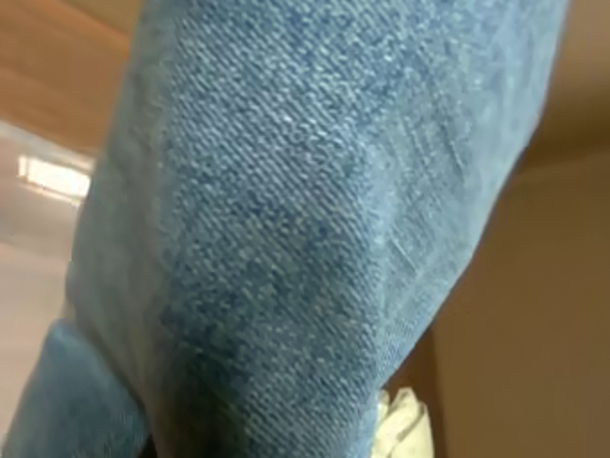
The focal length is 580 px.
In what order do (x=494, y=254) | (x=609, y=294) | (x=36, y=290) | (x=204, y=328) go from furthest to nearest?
(x=494, y=254) > (x=609, y=294) > (x=36, y=290) > (x=204, y=328)

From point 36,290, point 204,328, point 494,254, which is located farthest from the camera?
point 494,254

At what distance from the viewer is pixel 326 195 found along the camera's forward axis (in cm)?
6.8

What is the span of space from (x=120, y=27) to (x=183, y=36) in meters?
0.566

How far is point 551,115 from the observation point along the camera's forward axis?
0.789m

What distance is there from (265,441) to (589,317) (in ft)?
2.890

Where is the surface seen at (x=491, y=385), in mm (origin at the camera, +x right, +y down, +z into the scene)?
(279, 237, 904)

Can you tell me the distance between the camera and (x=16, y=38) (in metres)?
0.477

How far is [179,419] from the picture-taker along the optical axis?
65 millimetres

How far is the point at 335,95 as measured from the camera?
0.229ft

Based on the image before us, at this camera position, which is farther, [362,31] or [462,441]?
[462,441]

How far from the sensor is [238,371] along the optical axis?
0.211 feet

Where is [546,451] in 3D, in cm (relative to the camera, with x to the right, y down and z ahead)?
(34.1, 31.7, 85.3)

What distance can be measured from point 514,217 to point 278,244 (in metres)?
0.903

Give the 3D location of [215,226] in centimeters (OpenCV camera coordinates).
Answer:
(-1.0, 0.0, 6.5)

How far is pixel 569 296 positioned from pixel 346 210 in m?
0.877

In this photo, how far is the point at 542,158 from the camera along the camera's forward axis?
88.8cm

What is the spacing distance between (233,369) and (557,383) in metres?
0.895

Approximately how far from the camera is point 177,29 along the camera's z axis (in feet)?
0.221

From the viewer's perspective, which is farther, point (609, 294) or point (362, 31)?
point (609, 294)

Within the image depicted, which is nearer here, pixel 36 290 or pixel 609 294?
pixel 36 290

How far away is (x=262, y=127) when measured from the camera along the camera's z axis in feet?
0.219
